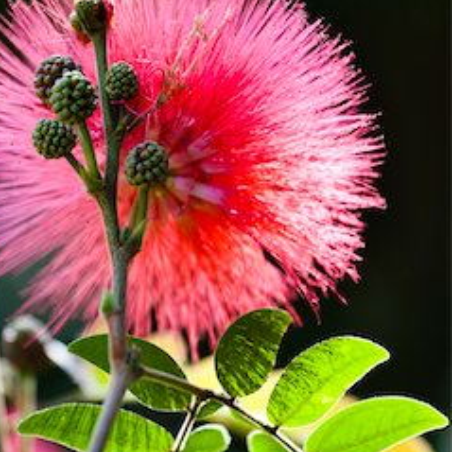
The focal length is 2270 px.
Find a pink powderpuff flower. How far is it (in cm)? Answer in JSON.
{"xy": [212, 131], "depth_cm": 37.4}
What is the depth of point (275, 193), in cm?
38.0
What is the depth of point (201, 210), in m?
0.387
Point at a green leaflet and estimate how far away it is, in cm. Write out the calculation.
Position in the image: (120, 441)
Edges: (23, 420), (169, 447)
Apparent size = √((169 - 23)² + (447 - 420)²) = 148 px
Real size ≈ 2.3 cm
Distance from the camera = focal length · real size / apparent size = 2270 · 2.3 / 148 = 35.3 cm
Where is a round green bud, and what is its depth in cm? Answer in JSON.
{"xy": [72, 99], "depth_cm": 34.5}
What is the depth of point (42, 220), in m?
0.400
